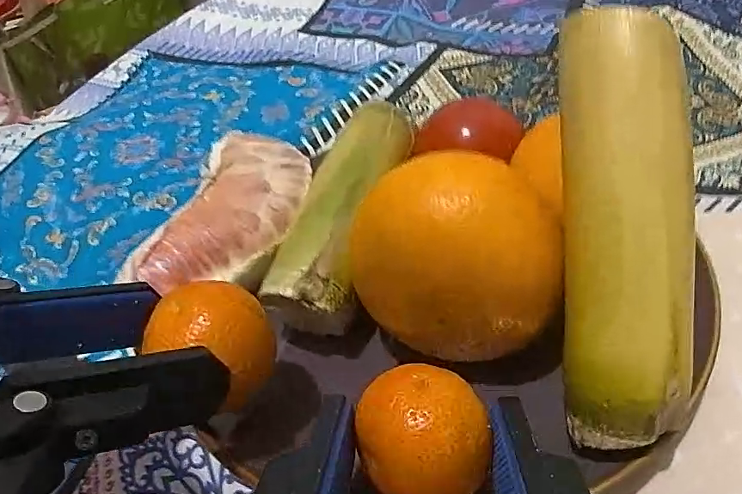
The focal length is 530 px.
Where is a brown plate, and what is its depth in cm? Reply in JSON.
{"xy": [314, 366], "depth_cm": 17.3}
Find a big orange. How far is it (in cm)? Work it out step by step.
Position in the image: (457, 265)
Edge pixels: (350, 256), (561, 256)
Size in the image = 561 - 350 = 211 px
Actual size ≈ 5.8 cm
Depth = focal length × actual size / size in the image = 530 × 5.8 / 211 = 14.6 cm
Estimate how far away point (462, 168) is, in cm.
13.7
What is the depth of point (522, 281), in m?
0.131
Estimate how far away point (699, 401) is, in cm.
14.7
